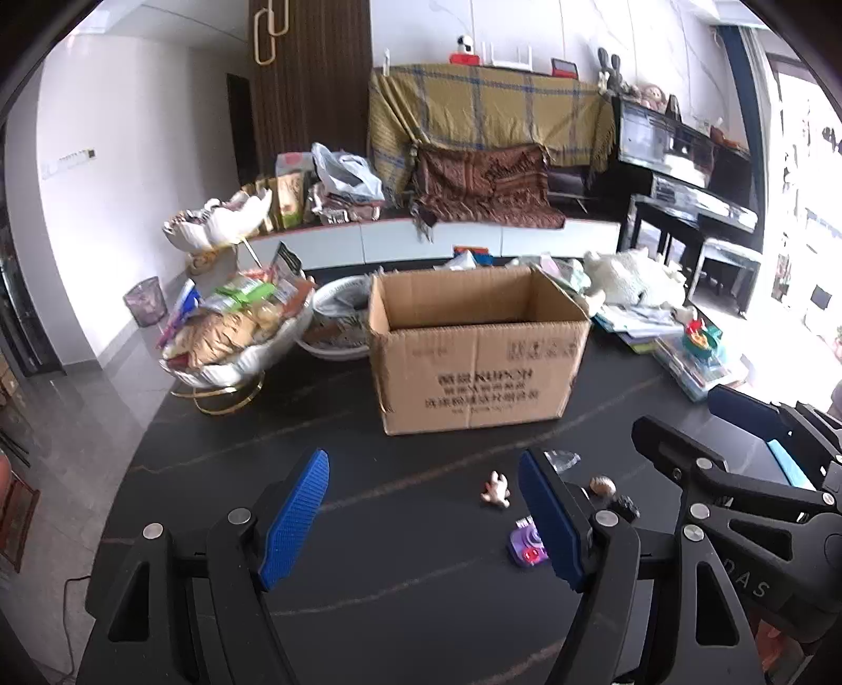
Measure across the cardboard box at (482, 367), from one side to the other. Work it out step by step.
Real size ≈ 20.7 cm
Edge pixels: (474, 270), (487, 425)
Size in the image = √((487 - 474)² + (425 - 270)²) = 156 px
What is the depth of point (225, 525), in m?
0.069
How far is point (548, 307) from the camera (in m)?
0.404
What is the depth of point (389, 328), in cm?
44.8
